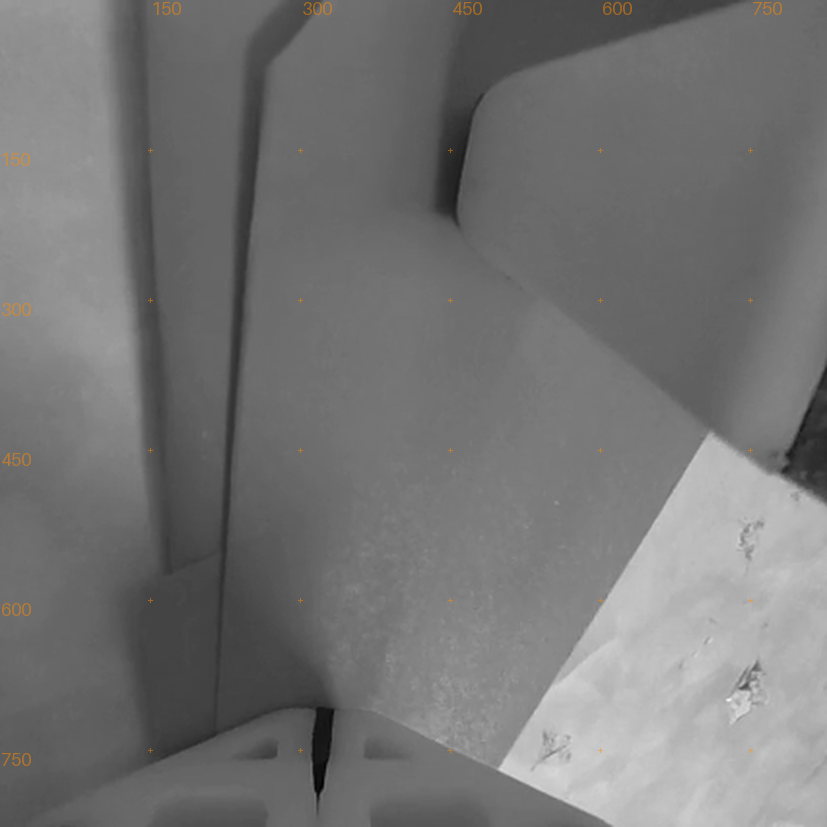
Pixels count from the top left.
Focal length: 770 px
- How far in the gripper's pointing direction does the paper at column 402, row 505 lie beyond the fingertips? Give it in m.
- 0.010 meters
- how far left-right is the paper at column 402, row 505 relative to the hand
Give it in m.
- Right 0.010 meters
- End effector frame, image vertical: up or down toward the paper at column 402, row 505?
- Up
